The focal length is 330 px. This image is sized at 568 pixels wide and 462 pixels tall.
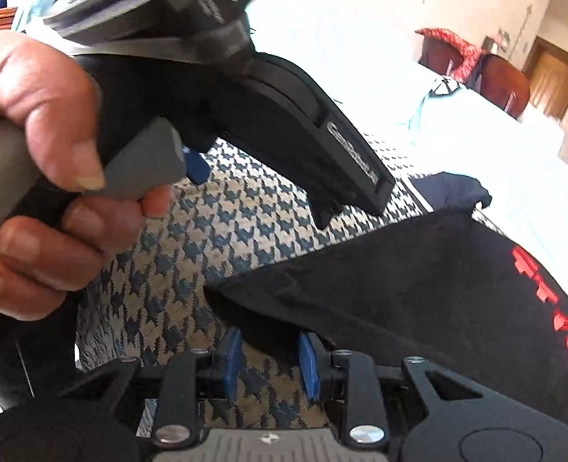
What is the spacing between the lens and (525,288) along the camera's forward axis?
282 mm

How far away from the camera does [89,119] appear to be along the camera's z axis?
7.1 centimetres

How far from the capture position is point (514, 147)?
460 millimetres

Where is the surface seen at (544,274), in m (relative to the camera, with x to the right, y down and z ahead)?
(0.308, 0.042, 0.298)

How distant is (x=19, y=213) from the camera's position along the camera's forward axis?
0.071m

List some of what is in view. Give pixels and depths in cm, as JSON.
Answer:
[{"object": "black garment", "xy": [421, 288], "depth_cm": 23.9}, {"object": "seat", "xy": [177, 261], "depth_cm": 20.0}]

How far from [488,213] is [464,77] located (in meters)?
1.293

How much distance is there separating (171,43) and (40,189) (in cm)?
5.6

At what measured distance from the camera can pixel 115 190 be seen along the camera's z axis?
0.100 meters

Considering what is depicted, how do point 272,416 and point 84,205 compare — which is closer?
point 84,205

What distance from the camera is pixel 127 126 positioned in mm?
93

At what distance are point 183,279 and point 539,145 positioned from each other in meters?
0.594

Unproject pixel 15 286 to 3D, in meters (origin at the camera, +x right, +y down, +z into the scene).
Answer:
(-0.075, 0.014, 0.069)

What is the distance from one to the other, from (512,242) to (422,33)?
1.671 m

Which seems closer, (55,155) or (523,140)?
(55,155)

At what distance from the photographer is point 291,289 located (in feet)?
0.651

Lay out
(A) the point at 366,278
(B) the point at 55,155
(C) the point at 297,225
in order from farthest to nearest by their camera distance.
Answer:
(C) the point at 297,225
(A) the point at 366,278
(B) the point at 55,155

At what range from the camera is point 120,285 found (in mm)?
177
